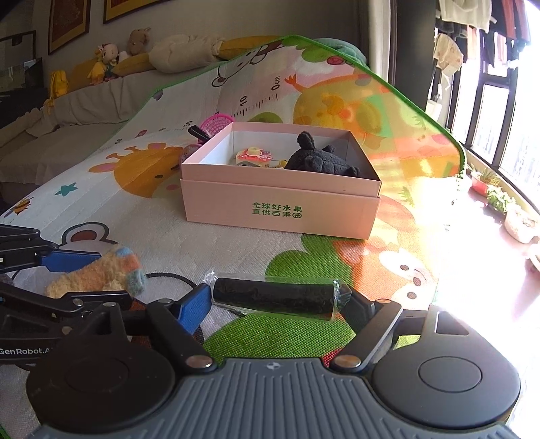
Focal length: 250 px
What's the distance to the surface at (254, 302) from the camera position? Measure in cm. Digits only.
12.7
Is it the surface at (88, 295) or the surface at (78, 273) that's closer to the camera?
surface at (88, 295)
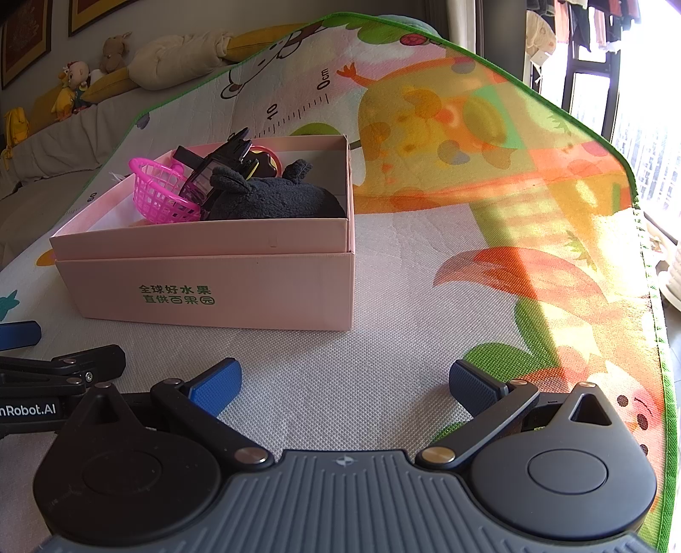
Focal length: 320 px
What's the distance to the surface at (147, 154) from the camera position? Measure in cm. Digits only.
58.6
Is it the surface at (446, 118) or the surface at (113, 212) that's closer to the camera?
surface at (113, 212)
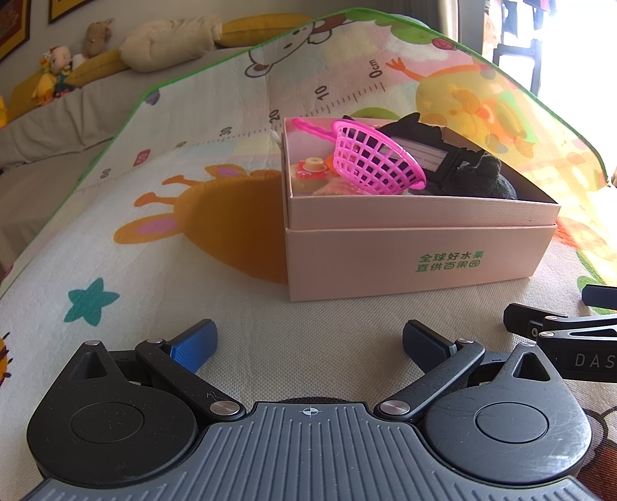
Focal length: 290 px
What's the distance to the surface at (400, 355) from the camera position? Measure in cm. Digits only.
14.2
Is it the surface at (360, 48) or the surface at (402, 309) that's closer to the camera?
surface at (402, 309)
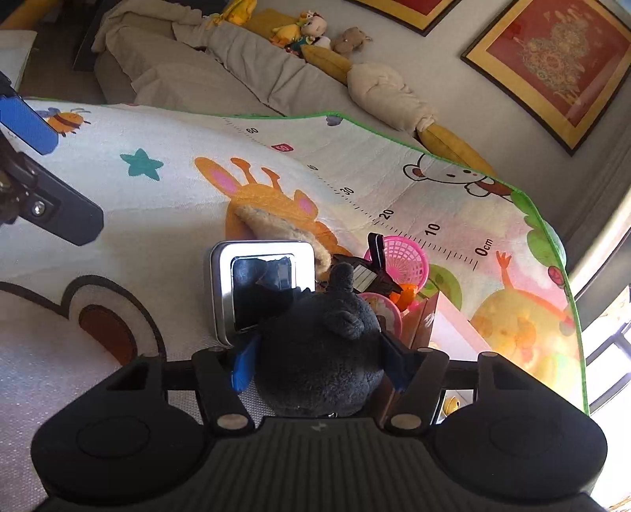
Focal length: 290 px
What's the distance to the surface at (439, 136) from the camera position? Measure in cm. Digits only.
97.2
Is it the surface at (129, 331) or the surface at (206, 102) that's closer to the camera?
surface at (129, 331)
